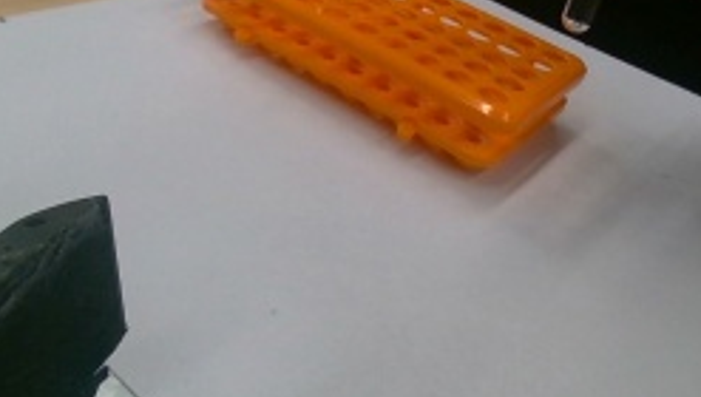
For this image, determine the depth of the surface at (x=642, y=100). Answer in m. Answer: roughly 0.489 meters
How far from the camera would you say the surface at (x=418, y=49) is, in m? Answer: roughly 0.367 meters
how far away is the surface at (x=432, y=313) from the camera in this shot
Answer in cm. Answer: roughly 27.2 centimeters
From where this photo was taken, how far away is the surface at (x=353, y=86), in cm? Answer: roughly 37.9 centimeters
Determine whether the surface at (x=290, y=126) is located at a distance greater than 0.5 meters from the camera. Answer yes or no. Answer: no
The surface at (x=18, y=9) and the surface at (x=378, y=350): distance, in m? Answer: roughly 0.380 meters
